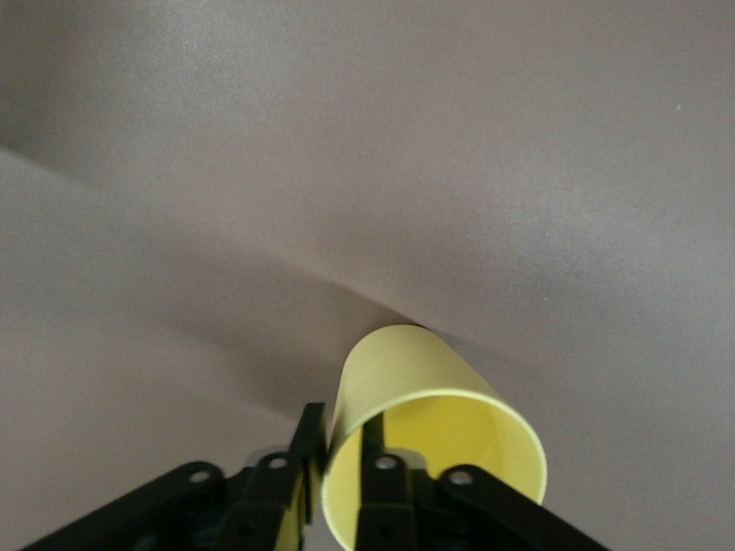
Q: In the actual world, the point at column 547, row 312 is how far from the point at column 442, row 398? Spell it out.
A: seven centimetres
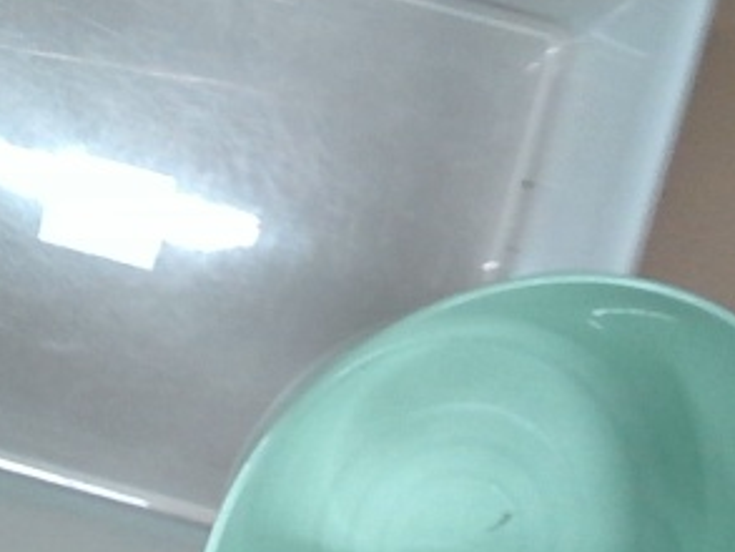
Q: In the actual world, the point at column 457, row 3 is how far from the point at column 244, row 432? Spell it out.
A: eighteen centimetres
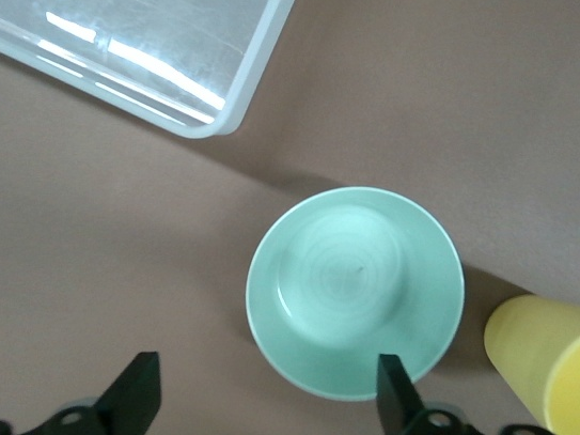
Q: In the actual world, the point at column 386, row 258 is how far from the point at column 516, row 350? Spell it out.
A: nine centimetres
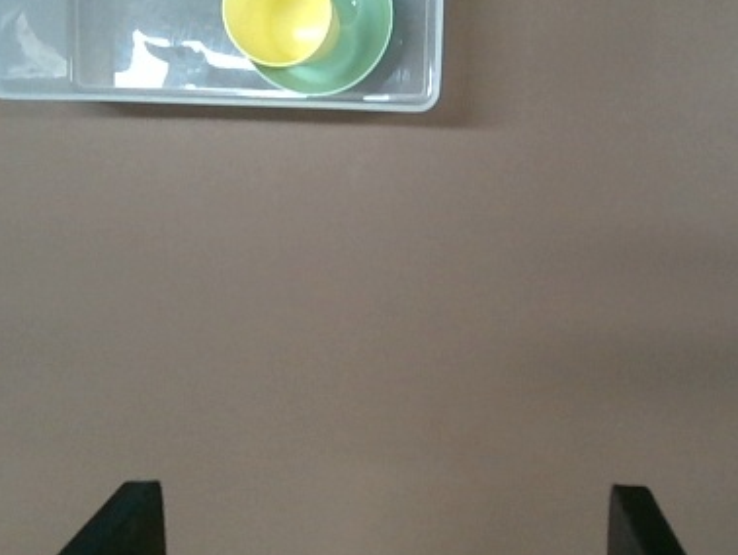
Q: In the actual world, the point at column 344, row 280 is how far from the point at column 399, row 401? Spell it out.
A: eleven centimetres
